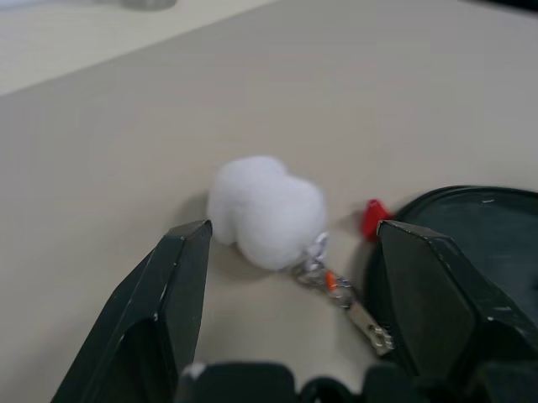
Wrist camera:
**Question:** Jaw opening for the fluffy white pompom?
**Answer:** 5.9 cm

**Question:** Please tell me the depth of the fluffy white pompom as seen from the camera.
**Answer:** 15.6 cm

